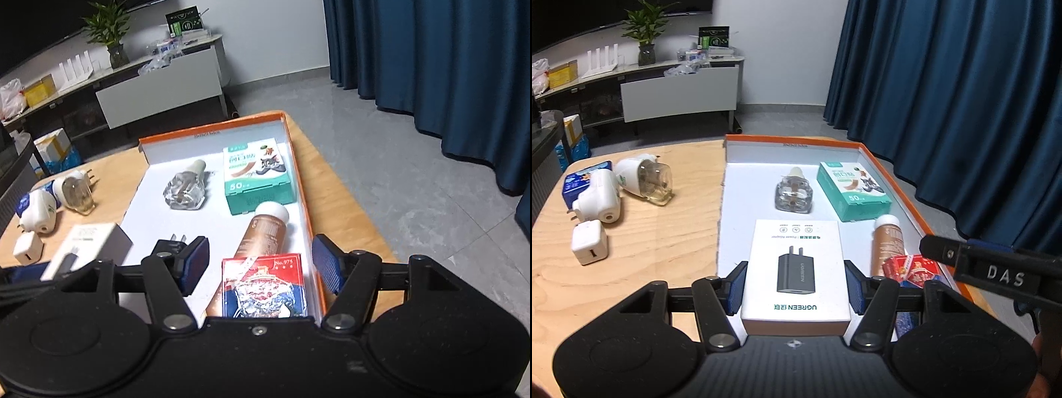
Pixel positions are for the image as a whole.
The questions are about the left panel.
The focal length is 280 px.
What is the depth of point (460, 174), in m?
0.830
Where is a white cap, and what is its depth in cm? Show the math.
Pixel: (272, 212)
Edges: (258, 206), (289, 216)
Apparent size = sqrt((289 - 258)**2 + (216 - 206)**2) = 33 px
Physical size ~ 3.0 cm
Distance = focal length * physical size / apparent size = 280 * 3.0 / 33 = 25.5 cm
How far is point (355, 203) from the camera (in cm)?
29.1
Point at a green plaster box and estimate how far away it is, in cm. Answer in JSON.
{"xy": [256, 181], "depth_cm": 29.5}
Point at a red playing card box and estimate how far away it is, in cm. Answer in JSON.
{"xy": [263, 280], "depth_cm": 18.8}
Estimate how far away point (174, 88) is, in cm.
124.8
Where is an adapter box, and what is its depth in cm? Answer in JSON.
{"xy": [86, 243], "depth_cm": 16.9}
